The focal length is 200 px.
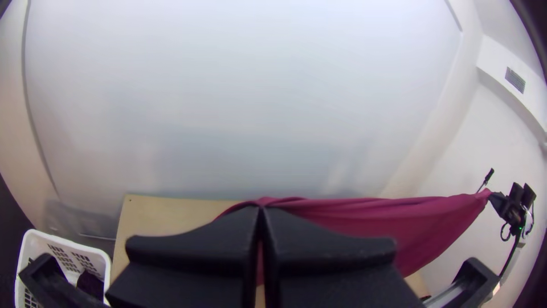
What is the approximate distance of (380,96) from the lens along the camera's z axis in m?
0.63

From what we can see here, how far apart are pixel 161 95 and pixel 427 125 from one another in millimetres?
1302

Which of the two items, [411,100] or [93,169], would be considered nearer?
[93,169]

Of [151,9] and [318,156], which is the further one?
[318,156]

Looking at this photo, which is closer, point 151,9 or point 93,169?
point 151,9

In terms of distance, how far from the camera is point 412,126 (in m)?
0.80

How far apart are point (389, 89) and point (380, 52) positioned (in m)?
0.17

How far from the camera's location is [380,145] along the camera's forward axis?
807 millimetres

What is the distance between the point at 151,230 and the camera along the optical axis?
522 millimetres

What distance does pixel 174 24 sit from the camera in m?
0.35

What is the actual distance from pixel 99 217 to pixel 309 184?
951mm

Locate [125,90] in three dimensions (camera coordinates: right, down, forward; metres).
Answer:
(-0.354, -0.177, 0.410)

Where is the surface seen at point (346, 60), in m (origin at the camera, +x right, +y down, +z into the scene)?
(0.271, -0.305, 0.519)

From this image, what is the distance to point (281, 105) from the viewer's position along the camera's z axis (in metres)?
0.57

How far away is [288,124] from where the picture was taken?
2.019ft

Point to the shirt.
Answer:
[364, 216]

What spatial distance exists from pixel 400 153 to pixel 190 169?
105.1 cm

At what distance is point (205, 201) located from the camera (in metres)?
0.69
